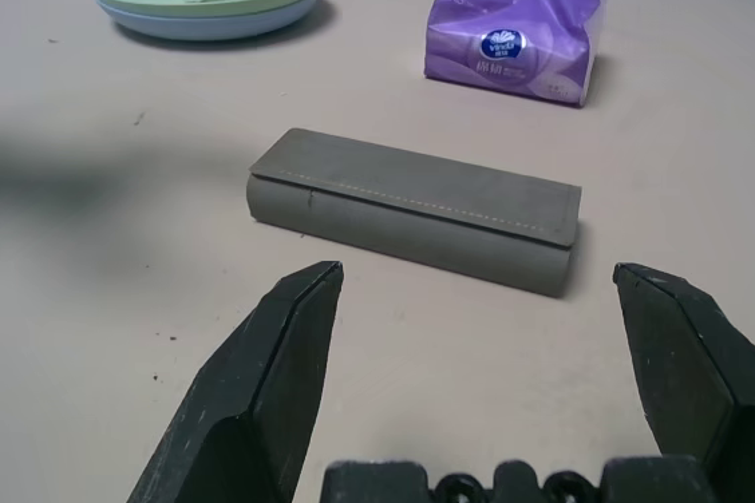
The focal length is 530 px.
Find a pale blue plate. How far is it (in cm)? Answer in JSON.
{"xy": [180, 28], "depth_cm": 40.1}
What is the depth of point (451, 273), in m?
0.237
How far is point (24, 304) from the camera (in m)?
0.208
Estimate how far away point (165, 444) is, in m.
0.070
